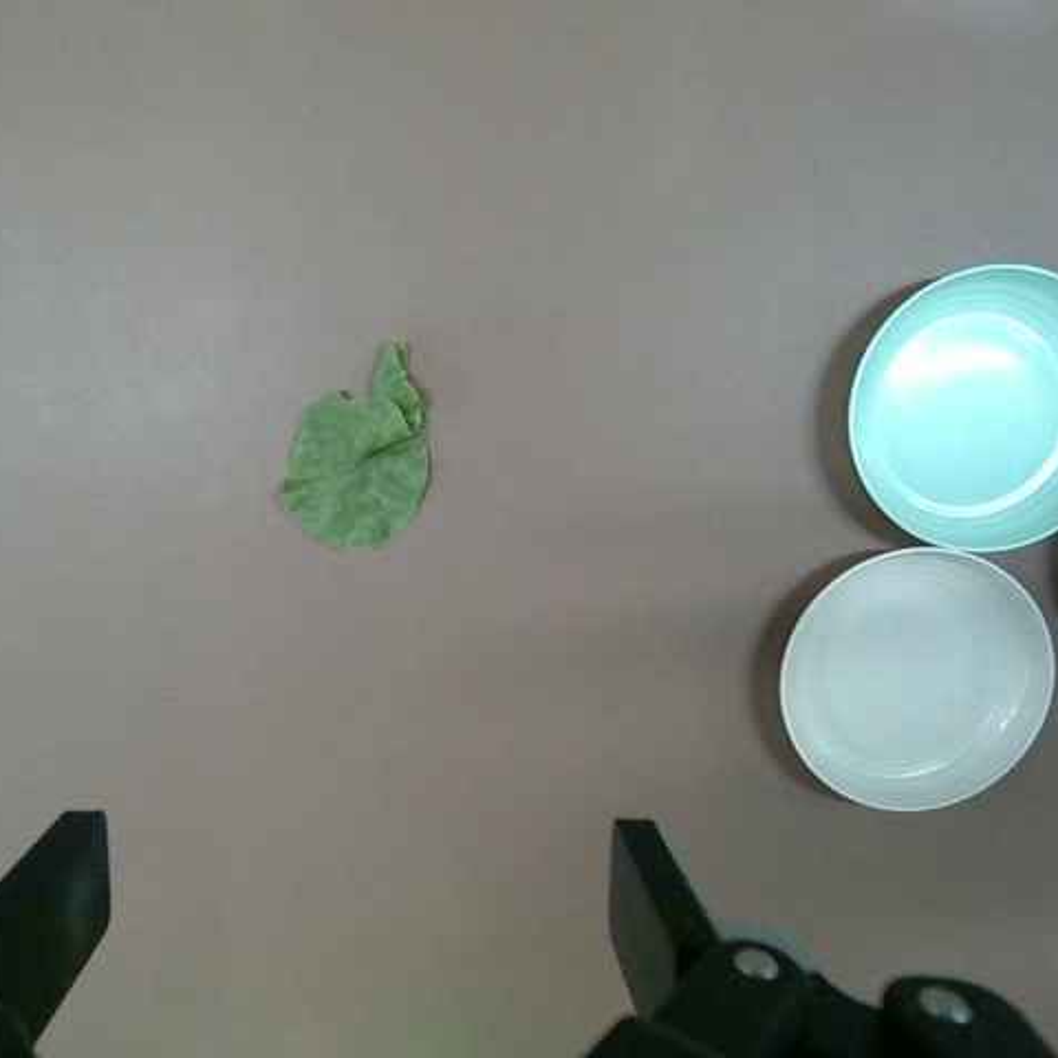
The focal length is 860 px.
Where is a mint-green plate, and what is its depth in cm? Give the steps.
Location: (984, 384)
Endpoints: (980, 267), (980, 549)
Size in pixels = 549 - 267 = 282 px
Physical size ≈ 19.7 cm
Depth = focal length · physical size / size in pixels = 860 · 19.7 / 282 = 60.1 cm
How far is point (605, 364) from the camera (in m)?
0.614
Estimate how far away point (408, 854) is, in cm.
66.4
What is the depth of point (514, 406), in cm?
61.9
